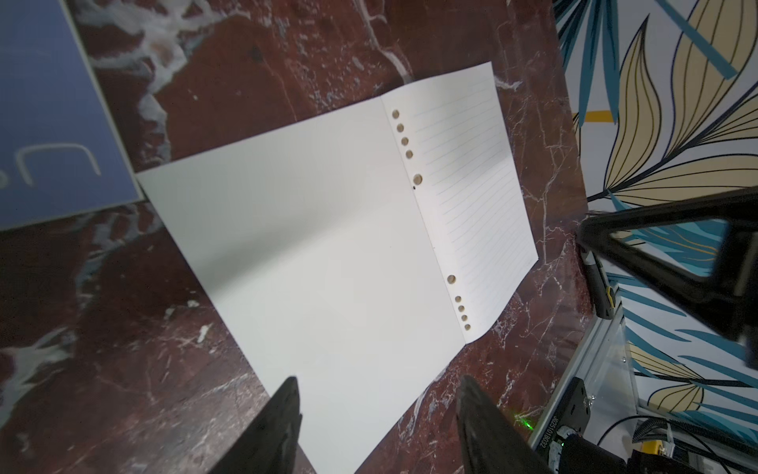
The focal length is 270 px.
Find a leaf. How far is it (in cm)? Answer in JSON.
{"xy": [638, 132], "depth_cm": 39.0}
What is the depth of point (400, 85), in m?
0.206
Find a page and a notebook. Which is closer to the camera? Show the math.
Page: at (443, 112), depth ≈ 23.0 cm
Notebook: at (348, 226), depth ≈ 18.1 cm
Depths: 18.1 < 23.0
Answer: notebook
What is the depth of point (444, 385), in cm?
23.5
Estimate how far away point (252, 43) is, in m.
0.147
